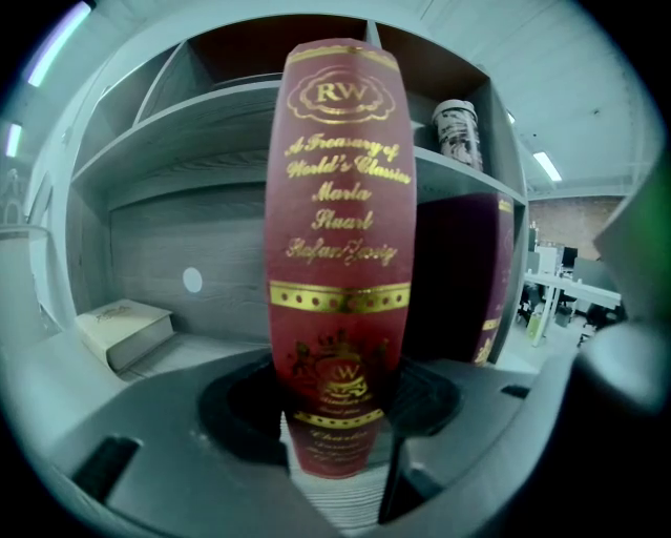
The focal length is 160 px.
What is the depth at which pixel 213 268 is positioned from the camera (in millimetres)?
242

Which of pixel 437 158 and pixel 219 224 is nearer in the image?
pixel 437 158

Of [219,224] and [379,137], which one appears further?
[219,224]

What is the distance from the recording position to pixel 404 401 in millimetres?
56

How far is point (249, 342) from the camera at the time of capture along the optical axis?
10.23 inches

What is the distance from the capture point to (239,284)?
9.92 inches

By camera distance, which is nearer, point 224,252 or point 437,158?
point 437,158

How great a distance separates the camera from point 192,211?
22.0 centimetres

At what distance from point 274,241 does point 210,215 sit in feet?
0.90

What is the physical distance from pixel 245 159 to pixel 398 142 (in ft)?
0.82

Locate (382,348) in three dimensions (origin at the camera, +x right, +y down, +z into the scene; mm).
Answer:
(19, 31, 57)

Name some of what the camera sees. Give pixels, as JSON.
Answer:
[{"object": "tan book", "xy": [124, 328]}]

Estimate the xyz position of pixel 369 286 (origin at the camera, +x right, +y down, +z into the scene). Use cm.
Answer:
(1.1, 0.6, 5.2)

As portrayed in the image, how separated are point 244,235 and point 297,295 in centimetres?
24.3

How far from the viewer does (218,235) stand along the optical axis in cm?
23.5

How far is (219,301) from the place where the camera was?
0.25m

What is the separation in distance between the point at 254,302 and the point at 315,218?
26.2cm

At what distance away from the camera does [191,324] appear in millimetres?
249
